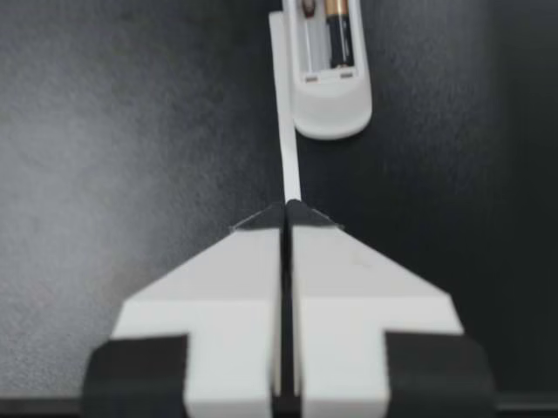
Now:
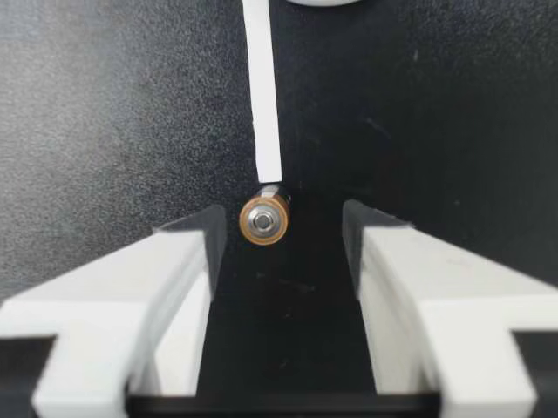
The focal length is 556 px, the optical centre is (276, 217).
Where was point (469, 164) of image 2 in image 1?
[424, 233]
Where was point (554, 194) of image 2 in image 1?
[481, 251]
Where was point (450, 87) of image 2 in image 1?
[408, 187]
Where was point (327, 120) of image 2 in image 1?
[333, 208]
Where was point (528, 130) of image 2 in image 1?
[459, 211]
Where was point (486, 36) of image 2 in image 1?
[427, 157]
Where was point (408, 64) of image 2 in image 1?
[381, 175]
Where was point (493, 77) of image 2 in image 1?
[434, 181]
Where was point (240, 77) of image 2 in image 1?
[279, 184]
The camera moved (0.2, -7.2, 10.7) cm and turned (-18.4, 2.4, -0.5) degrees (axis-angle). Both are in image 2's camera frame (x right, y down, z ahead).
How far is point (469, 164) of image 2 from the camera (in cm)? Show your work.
Same point in image 1: (424, 233)
Lens distortion: small
Without the rotation = (424, 233) rotated by (18.4, -2.4, 0.5) degrees = (406, 52)
Shift in y = 52 - 164 = -112 px
Pixels from centre = 52 - 217 = -165 px
Depth = (focal length * move down - pixels from centre * move ahead) / shift = (556 * (-7.2) - (-165) * 10.7) / (-112) = (-4003.2 - (-1765.5)) / (-112) = -2237.7 / (-112) = 20.0 cm
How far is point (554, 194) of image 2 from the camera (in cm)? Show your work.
Same point in image 1: (481, 251)
Lens distortion: small
Without the rotation = (481, 251) rotated by (18.4, -2.4, 0.5) degrees = (461, 72)
Shift in y = 72 - 194 = -122 px
Pixels from centre = 72 - 217 = -145 px
Depth = (focal length * move down - pixels from centre * move ahead) / shift = (556 * (-7.2) - (-145) * 10.7) / (-122) = (-4003.2 - (-1551.5)) / (-122) = -2451.7 / (-122) = 20.1 cm
